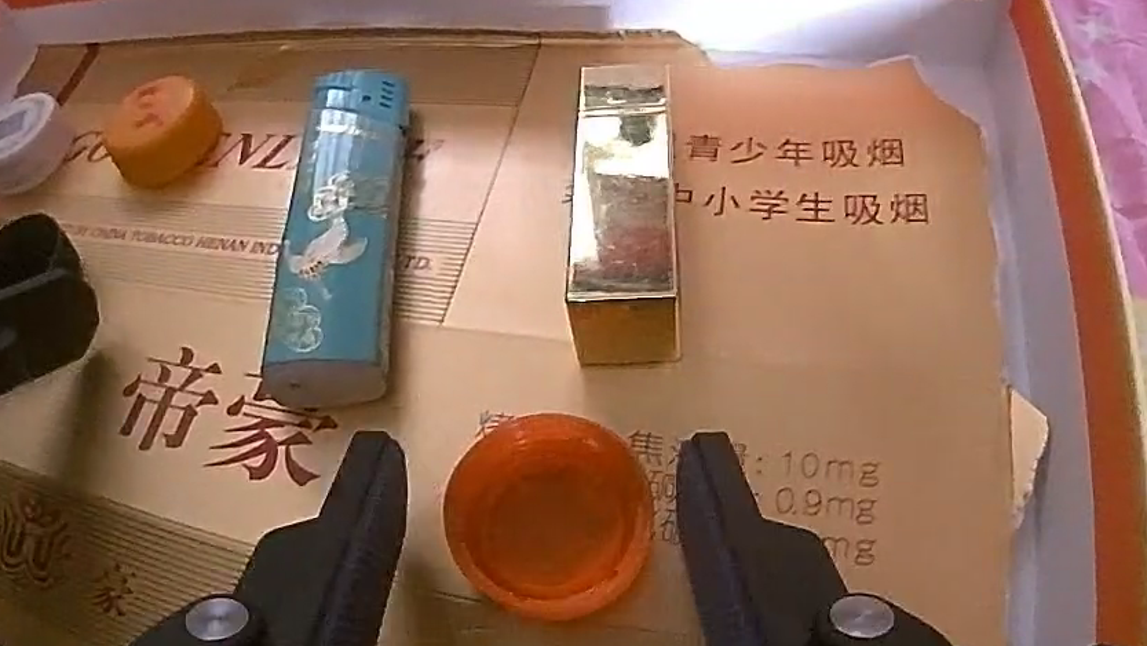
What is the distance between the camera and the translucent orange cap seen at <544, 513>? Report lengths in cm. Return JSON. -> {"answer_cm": 12.2}
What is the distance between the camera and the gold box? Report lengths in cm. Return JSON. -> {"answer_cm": 13.2}
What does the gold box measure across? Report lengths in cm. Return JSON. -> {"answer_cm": 1.7}
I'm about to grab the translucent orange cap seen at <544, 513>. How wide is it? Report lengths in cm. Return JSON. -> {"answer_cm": 3.0}
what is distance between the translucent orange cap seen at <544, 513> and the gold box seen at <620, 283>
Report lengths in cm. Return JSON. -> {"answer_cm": 3.7}
